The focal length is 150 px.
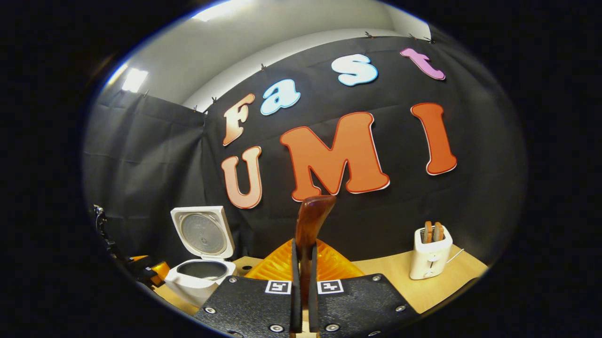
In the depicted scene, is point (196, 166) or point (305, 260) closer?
point (305, 260)

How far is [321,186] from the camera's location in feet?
2.017

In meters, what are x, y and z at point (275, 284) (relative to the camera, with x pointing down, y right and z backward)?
(0.071, -0.014, -0.061)

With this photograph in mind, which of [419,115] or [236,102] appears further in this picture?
[236,102]

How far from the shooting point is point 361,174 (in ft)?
1.811

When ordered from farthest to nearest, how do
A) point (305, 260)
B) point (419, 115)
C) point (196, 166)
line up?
point (196, 166) > point (419, 115) > point (305, 260)

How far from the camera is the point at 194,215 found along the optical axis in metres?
0.450

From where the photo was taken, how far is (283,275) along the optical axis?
76 mm

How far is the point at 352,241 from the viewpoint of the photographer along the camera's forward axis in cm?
56.0

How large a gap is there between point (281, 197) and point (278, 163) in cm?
18.6

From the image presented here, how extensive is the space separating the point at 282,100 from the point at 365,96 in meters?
0.424

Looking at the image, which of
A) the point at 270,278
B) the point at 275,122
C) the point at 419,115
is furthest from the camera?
the point at 275,122

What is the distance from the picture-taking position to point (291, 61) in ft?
2.440

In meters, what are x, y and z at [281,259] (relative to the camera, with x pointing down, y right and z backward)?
(0.074, -0.015, -0.096)

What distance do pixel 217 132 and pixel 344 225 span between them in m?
1.091

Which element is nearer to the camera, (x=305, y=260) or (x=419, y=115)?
(x=305, y=260)

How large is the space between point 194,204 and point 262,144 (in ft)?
2.414

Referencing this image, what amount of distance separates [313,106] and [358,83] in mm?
263

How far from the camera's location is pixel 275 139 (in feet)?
2.370

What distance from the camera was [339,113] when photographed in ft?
1.943

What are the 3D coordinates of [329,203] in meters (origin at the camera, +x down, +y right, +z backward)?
(0.025, 0.020, -0.106)

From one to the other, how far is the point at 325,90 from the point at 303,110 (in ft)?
0.523

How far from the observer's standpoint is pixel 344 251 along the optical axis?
0.570 meters
